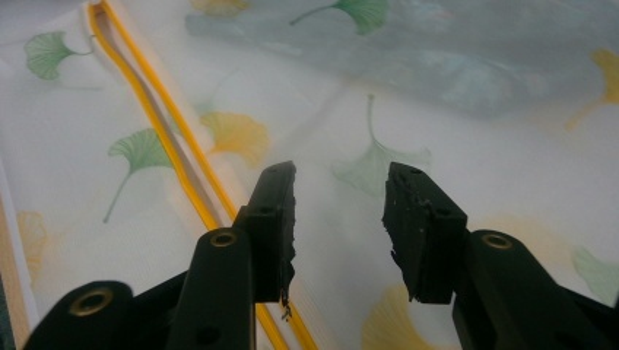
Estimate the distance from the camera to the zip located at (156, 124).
20 centimetres
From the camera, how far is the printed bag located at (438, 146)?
19 centimetres
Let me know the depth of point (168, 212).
17 centimetres
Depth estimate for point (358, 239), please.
17 centimetres
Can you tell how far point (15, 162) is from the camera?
19 centimetres
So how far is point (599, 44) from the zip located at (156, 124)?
30 centimetres
